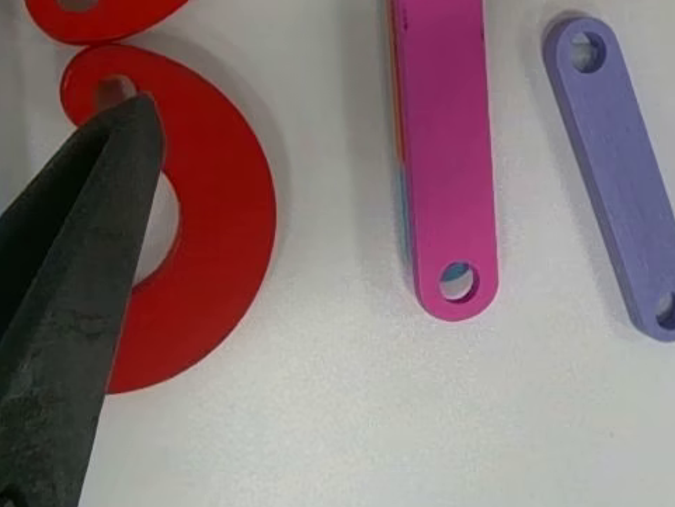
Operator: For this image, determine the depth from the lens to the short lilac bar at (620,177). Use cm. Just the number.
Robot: 21.6
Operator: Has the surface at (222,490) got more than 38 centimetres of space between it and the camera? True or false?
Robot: False.
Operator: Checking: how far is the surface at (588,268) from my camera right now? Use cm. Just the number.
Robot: 22.7
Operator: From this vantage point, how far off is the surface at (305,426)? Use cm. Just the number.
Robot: 21.7
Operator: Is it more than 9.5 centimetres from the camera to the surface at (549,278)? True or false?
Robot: True.
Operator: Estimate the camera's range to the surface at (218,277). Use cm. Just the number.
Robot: 19.7
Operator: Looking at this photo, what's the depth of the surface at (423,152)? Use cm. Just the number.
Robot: 20.2
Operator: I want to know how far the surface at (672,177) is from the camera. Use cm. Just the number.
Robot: 22.8
